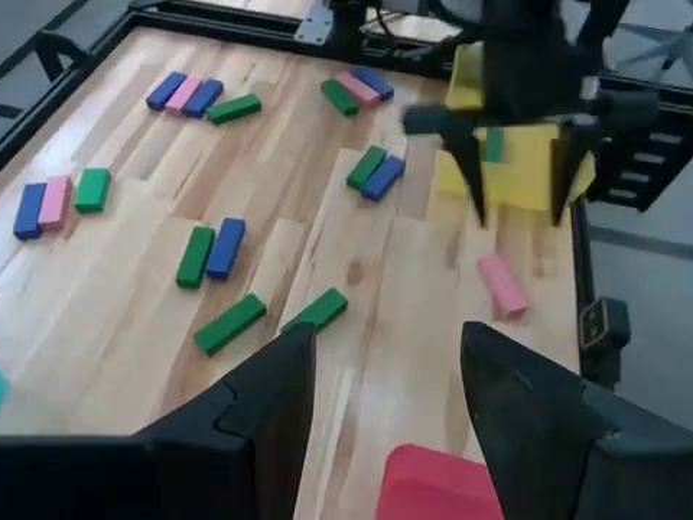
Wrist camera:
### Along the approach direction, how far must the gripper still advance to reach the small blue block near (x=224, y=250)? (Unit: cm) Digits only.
40.2

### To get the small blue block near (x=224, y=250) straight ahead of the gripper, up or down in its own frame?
down

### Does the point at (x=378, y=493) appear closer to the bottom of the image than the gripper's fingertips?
yes

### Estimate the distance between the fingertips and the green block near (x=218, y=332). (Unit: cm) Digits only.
39.1

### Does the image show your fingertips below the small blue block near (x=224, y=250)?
yes

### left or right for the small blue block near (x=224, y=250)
left

